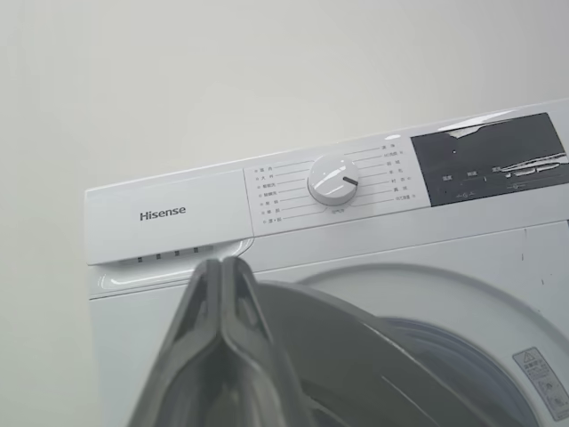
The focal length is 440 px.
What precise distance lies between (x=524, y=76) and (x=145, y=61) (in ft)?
3.174

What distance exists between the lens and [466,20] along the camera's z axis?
1165 millimetres

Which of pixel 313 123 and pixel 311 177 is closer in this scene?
pixel 311 177

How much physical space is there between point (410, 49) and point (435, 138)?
0.734 metres

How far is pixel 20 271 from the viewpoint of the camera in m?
1.085

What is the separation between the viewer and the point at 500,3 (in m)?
1.169

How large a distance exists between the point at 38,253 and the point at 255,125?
66.5cm

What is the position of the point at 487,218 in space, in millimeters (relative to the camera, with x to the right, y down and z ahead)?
(217, 6, 489)

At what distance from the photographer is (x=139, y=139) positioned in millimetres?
1143

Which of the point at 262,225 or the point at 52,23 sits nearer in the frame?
the point at 262,225

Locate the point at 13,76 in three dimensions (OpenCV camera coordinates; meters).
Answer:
(-0.765, -0.391, 1.177)

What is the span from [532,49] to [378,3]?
0.397 metres

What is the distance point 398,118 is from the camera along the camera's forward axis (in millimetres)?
1116

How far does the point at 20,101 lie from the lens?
1.163 meters

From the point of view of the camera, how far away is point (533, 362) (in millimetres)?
477

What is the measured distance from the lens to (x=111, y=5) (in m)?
1.198

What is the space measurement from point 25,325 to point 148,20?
88.6cm

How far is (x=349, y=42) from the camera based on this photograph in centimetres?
116.8

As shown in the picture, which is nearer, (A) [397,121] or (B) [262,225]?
(B) [262,225]

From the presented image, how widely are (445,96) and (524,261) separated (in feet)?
2.493

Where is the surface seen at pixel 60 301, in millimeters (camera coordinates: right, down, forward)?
(-584, 227, 1069)
